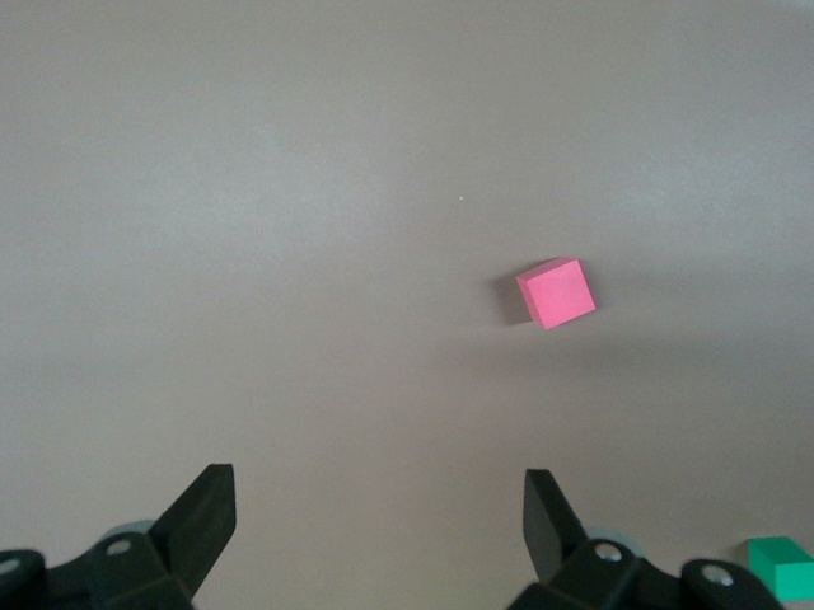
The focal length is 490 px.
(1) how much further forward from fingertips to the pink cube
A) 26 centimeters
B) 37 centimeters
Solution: B
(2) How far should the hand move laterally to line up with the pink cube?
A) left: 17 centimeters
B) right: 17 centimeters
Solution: B
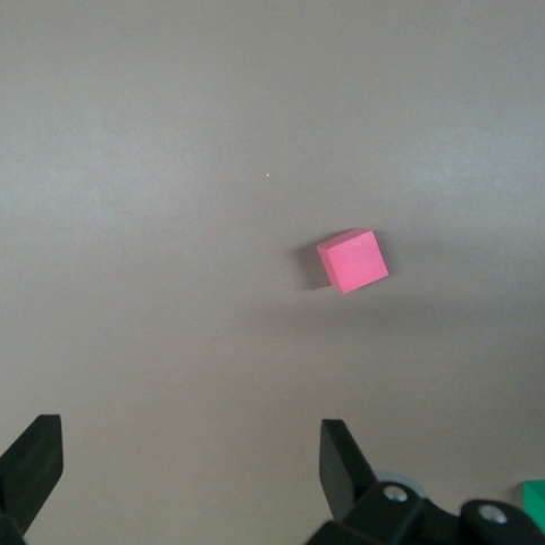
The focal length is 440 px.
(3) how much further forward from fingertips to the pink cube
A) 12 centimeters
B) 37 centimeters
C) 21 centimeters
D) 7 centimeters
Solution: B
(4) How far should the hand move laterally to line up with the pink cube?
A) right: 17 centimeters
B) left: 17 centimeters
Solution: A
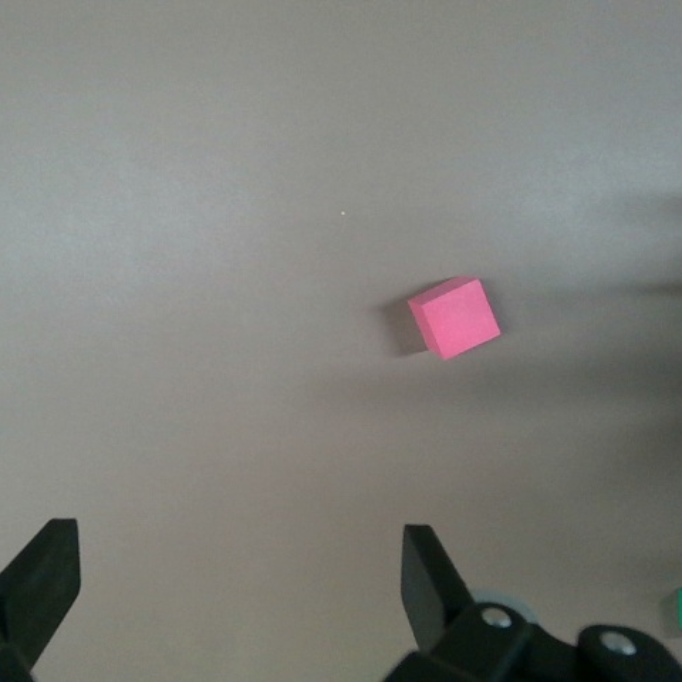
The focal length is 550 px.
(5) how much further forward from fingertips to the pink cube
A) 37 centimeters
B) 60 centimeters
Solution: A
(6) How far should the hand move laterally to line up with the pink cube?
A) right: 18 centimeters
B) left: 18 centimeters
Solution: A
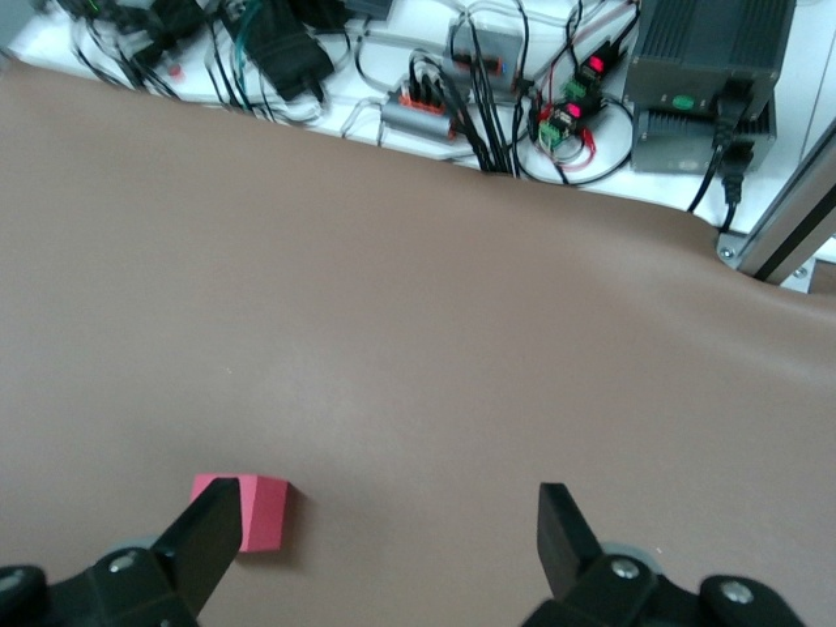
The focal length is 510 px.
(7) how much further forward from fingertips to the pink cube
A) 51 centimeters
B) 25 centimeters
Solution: B
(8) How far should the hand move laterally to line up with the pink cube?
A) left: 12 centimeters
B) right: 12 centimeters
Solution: A
